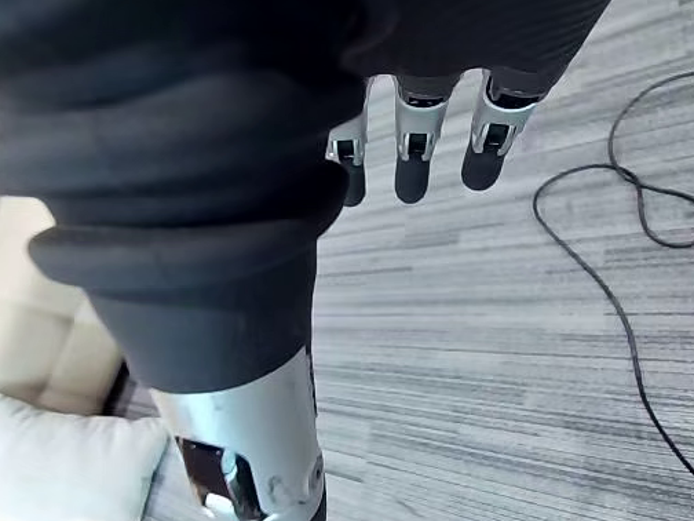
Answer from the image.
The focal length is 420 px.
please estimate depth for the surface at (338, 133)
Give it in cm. 13.7 cm
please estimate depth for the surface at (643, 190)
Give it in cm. 64.3 cm
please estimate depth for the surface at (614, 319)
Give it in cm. 59.0 cm
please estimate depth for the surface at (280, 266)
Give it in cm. 6.5 cm
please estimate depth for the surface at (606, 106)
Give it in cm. 74.8 cm
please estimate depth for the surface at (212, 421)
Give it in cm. 7.2 cm
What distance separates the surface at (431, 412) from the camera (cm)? 68.4 cm
